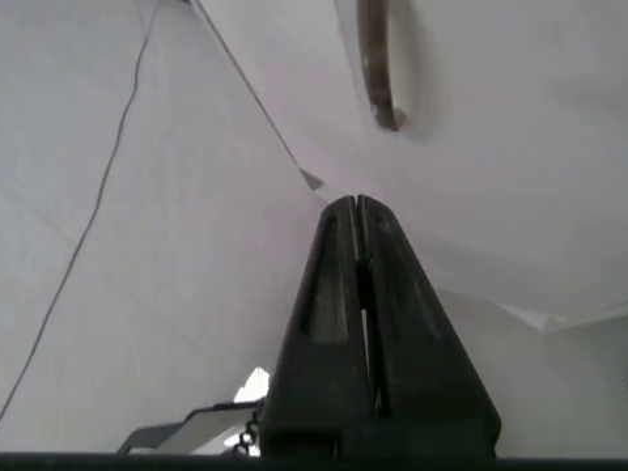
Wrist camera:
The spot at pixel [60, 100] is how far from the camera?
About 1281 millimeters
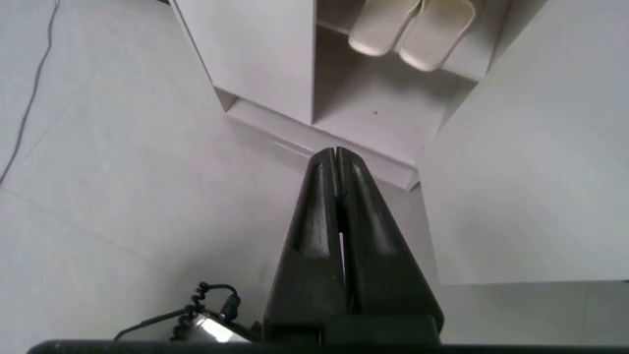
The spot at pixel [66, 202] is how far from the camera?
About 864 millimeters
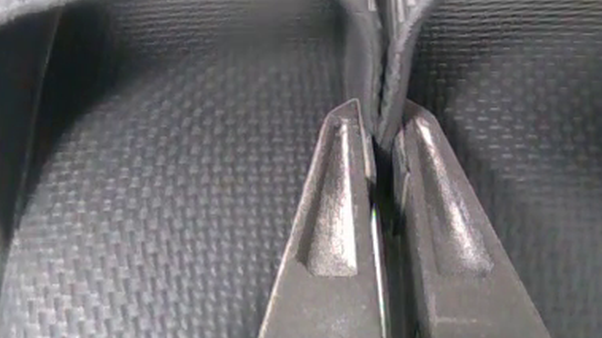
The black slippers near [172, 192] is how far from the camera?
About 148 millimeters
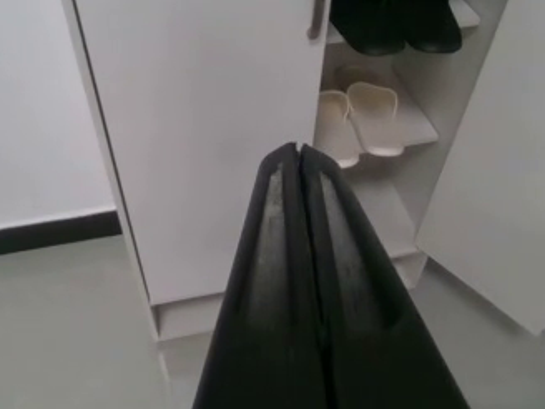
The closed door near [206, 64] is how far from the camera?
About 533 millimeters
